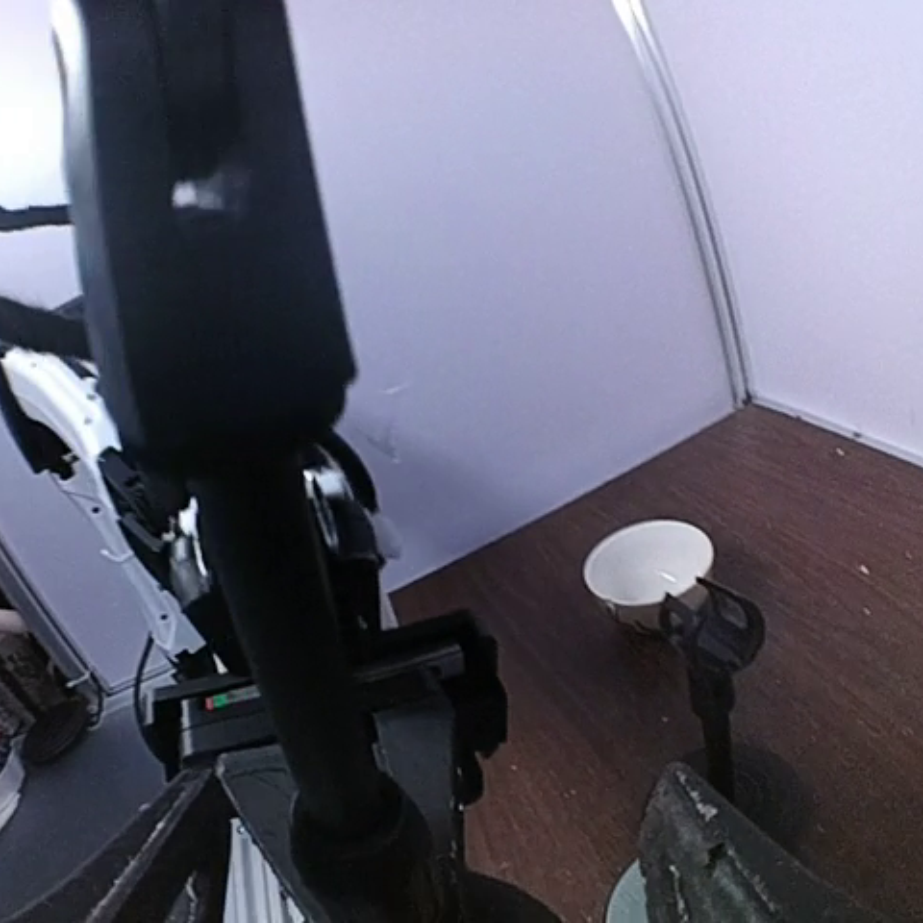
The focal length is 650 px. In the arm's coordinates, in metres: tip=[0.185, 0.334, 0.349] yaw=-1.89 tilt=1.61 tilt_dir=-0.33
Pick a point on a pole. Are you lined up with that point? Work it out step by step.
Pole: pixel (289, 633)
Spot straight below the gripper: below the picture
Error right in the picture ≈ 0.002 m
Error up in the picture ≈ -0.013 m (measured in the arm's xy plane; from this camera angle, the point appears above the landing spot)
Picture right, in the arm's axes = (cos(yaw), sin(yaw)) = (cos(-1.89), sin(-1.89)) = (-0.314, -0.949)
Picture up, in the arm's axes = (-sin(yaw), cos(yaw)) = (0.949, -0.314)
Move = error right × picture right + error up × picture up = 0.002 × (-0.314, -0.949) + (-0.013) × (0.949, -0.314) = (-0.013, 0.002) m
Target = tip + move = (0.185, 0.334) + (-0.013, 0.002) = (0.172, 0.336) m
Distance to move = √((-0.013)² + 0.002²) = 0.013 m
Lined up (within 0.02 m)? 0.013 < 0.02, so yes
